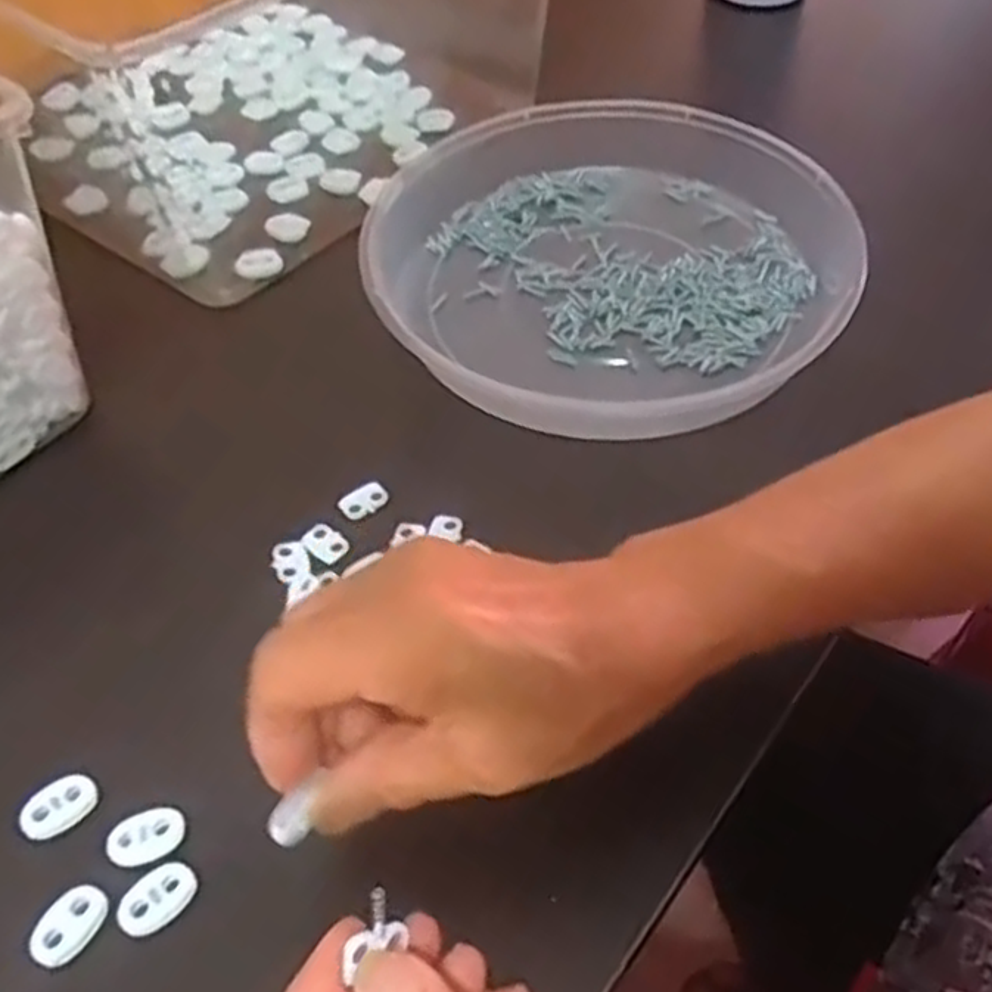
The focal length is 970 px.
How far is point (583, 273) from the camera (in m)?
0.463
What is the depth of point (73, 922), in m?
0.289
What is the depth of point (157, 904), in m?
0.295
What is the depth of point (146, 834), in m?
0.306
